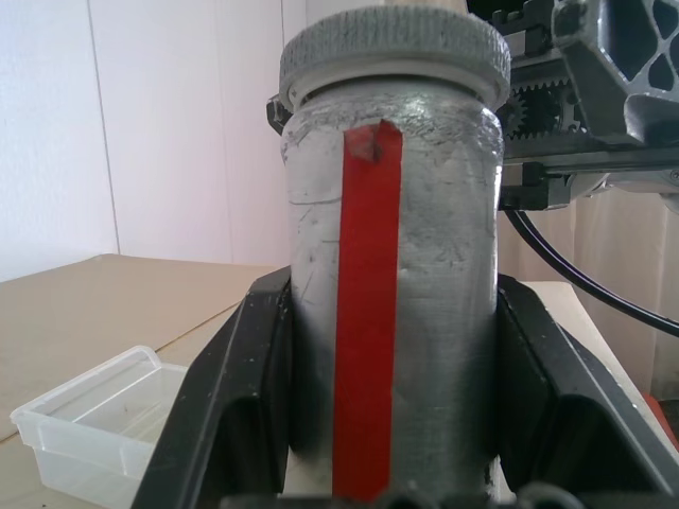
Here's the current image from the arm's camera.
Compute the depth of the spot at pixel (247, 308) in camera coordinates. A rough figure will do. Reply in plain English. The z-distance from the camera to the spot at pixel (247, 308) is 3 in.
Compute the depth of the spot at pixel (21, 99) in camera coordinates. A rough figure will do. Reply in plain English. The z-distance from the camera to the spot at pixel (21, 99) is 25 in.
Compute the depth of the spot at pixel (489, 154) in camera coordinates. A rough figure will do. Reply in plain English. The z-distance from the camera to the spot at pixel (489, 154) is 3 in.
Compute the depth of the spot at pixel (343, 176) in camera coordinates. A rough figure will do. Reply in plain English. The z-distance from the camera to the spot at pixel (343, 176) is 3 in.
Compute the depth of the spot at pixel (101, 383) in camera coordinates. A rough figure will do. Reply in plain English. The z-distance from the camera to the spot at pixel (101, 383) is 10 in.
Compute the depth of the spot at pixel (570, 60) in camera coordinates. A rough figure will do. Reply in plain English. The z-distance from the camera to the spot at pixel (570, 60) is 3 in.
